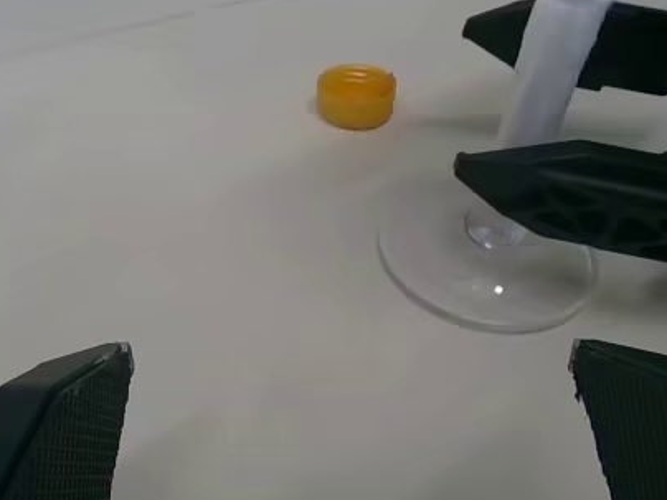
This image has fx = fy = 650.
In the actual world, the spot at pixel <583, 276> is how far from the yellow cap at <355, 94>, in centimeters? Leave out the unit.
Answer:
10.8
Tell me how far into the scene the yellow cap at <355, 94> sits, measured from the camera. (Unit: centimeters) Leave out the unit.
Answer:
25.5
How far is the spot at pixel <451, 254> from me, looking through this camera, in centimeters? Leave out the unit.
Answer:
21.0
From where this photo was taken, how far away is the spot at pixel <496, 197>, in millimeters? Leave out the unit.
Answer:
172
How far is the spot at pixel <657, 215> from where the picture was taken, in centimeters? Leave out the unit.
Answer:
16.2
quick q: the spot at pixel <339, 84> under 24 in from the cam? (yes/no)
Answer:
Yes
